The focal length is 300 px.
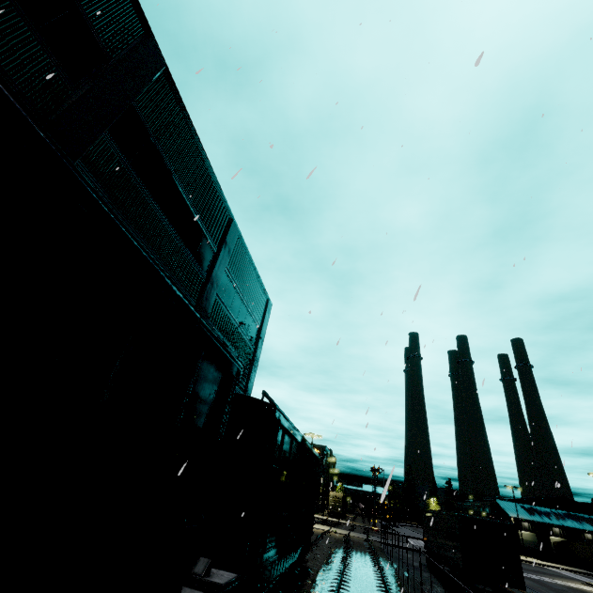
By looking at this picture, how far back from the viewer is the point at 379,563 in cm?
1866

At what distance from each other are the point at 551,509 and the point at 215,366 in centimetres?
8253

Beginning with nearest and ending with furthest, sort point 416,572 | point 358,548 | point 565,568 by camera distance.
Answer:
point 416,572 < point 358,548 < point 565,568

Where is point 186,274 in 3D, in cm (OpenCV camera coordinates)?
(-469, -93, 1272)

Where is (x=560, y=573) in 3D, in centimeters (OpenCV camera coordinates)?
(3344, 3515, 3843)

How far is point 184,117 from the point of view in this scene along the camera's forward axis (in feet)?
39.7

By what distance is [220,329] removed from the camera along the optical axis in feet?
52.0

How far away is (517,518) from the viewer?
53.5 meters

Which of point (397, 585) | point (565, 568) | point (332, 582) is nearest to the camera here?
point (332, 582)

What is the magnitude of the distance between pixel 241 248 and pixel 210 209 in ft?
13.0

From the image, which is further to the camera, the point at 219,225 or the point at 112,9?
the point at 219,225

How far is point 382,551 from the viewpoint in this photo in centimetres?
2657

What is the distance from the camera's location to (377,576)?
1608cm

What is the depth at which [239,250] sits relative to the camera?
1778cm

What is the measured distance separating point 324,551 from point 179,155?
2614cm

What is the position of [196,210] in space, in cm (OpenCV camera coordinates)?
(-445, -381, 1330)

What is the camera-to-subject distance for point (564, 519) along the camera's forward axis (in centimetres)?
5434

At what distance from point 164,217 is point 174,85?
4913 mm

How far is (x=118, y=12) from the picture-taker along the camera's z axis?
351 inches

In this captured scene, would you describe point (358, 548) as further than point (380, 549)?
No

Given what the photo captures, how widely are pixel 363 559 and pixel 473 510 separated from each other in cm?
7227

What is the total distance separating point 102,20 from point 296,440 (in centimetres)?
1424

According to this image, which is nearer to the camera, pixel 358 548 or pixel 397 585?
pixel 397 585
